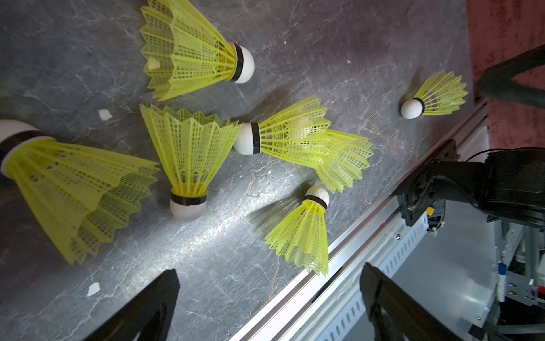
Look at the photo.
Q: What lateral correction lines the TCP up with the shuttlecock near (82, 186)?
A: Left: 0.090 metres.
Q: How much further along its pointing direction must the tool tip go to reach the level of the shuttlecock near (82, 186)?
A: Around 0.016 metres.
